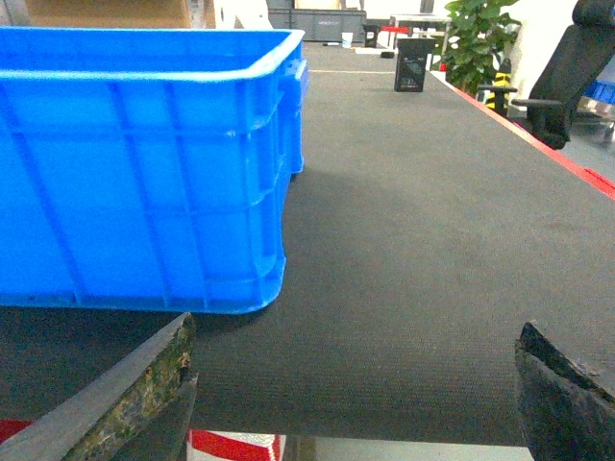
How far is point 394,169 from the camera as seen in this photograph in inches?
21.69

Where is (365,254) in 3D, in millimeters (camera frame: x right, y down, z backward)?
(48, 16, -356)

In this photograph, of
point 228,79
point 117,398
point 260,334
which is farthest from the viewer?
point 260,334

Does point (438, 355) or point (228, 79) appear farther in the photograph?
point (438, 355)

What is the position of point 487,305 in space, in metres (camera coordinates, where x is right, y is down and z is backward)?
(0.135, 0.053, -0.297)

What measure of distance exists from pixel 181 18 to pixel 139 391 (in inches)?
46.53

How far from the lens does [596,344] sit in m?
0.27

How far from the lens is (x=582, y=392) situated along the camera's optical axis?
7.3 cm

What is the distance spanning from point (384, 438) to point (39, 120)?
272 mm

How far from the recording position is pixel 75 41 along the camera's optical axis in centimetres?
47.6

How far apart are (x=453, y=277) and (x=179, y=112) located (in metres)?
0.25

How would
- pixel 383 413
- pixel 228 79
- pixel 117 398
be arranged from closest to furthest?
pixel 117 398
pixel 228 79
pixel 383 413

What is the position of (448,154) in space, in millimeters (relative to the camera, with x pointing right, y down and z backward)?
(216, -135, -619)

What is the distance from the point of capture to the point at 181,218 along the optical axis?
0.791 ft

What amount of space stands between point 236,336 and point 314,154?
403 millimetres

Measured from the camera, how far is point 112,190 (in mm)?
231

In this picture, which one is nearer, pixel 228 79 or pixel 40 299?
pixel 228 79

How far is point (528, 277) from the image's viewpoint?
32.9 centimetres

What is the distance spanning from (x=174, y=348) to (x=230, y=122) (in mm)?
151

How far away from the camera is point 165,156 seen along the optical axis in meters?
0.22

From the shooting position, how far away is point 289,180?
48.9 cm

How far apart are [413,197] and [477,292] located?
7.17 inches

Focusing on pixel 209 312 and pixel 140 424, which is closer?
pixel 140 424
